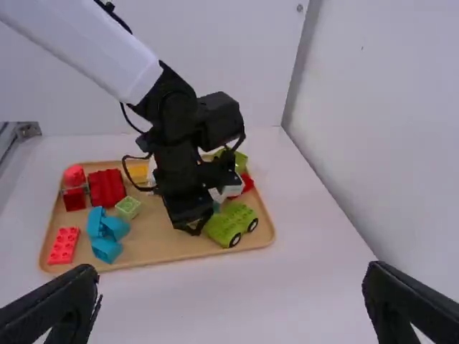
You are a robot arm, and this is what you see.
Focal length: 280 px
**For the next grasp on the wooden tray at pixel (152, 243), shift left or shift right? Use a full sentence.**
Measured against the claw, the wooden tray at pixel (152, 243) lies left.

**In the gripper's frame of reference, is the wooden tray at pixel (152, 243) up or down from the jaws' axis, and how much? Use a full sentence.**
The up/down move of the end effector in its own frame that lines it up with the wooden tray at pixel (152, 243) is 235 millimetres down.

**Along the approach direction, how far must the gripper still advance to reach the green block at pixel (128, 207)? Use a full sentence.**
Moving straight along its axis, the tool tip reaches the level of the green block at pixel (128, 207) after 351 millimetres.

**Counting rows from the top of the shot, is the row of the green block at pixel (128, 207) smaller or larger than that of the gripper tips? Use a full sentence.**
The row number is smaller for the green block at pixel (128, 207).

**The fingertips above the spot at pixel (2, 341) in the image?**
Yes.

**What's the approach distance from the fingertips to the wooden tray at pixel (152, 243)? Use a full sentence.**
The fingertips would draw even with the wooden tray at pixel (152, 243) after a forward move of 303 millimetres.

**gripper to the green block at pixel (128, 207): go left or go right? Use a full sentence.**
Relative to the end effector, the green block at pixel (128, 207) falls on the left.

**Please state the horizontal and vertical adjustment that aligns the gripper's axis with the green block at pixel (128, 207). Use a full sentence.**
In the gripper's frame, pointing the fingers straight at the green block at pixel (128, 207) calls for a shift of 183 millimetres left and 195 millimetres down.

